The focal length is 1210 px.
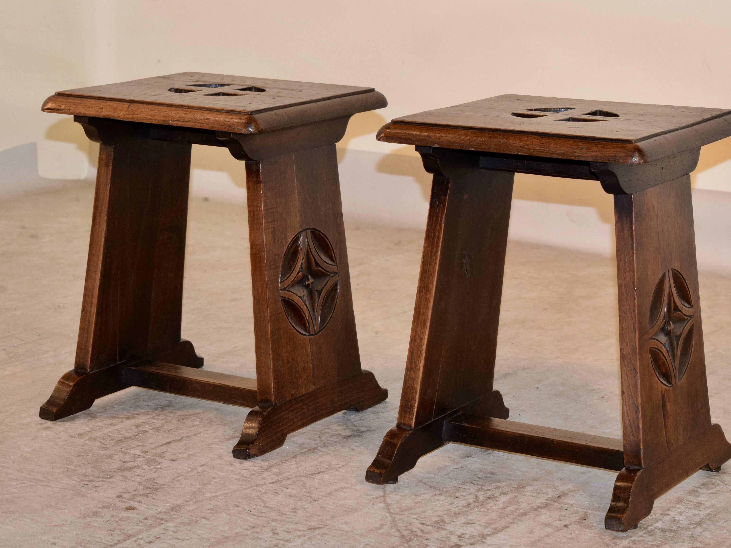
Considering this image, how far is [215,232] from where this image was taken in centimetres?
475

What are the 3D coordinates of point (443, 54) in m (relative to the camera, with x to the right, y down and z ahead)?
(0.31, -0.88, 4.86)

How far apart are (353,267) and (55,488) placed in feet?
6.70

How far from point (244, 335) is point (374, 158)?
180cm

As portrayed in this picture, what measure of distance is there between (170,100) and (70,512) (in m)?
0.88

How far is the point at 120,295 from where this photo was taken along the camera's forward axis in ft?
9.36

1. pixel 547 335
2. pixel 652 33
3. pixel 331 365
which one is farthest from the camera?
pixel 652 33

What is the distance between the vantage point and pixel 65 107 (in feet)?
8.60

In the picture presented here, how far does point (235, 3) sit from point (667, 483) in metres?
3.59

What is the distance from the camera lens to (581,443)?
2427 millimetres

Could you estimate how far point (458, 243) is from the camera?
8.06ft

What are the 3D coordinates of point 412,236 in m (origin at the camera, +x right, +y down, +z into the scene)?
(0.19, -0.15, 4.82)

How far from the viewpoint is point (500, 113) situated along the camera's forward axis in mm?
2430

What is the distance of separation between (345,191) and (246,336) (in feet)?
6.15

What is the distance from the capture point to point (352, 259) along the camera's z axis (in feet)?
14.5

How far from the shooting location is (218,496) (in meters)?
2.37

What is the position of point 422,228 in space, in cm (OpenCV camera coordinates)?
(23, -19, 496)

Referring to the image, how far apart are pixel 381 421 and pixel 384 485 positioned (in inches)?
15.4

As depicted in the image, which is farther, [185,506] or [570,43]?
[570,43]

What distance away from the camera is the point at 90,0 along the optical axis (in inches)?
225

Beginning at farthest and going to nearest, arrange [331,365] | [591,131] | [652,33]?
[652,33] → [331,365] → [591,131]

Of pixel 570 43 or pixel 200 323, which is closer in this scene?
pixel 200 323
